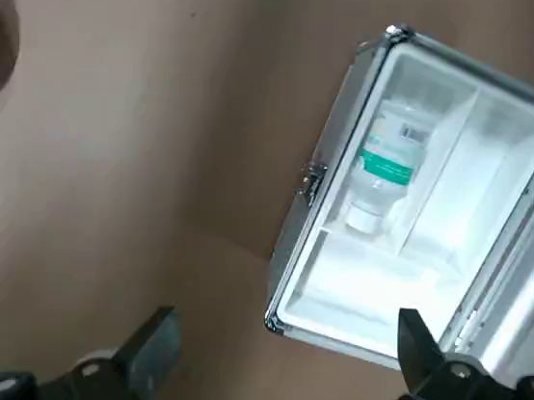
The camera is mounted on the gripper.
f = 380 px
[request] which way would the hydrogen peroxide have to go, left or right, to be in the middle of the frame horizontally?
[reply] left
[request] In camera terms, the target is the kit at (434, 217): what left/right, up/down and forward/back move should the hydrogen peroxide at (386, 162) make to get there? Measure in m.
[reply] 0.054 m right / 0.043 m down / 0.060 m forward
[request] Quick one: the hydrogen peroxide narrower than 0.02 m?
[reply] no
